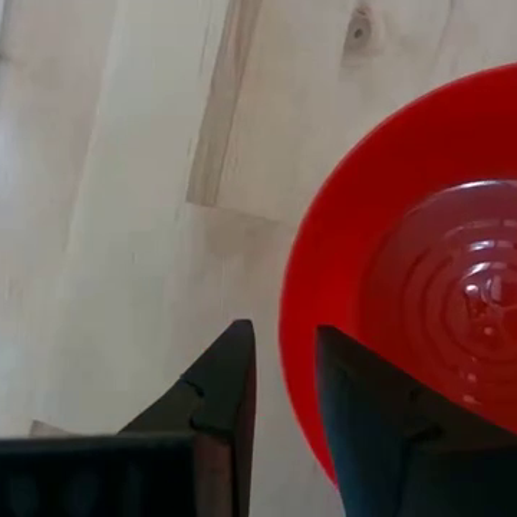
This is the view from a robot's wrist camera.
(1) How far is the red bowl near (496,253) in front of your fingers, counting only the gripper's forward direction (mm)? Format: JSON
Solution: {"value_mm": 34}
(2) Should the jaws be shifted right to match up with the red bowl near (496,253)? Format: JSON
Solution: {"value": true}
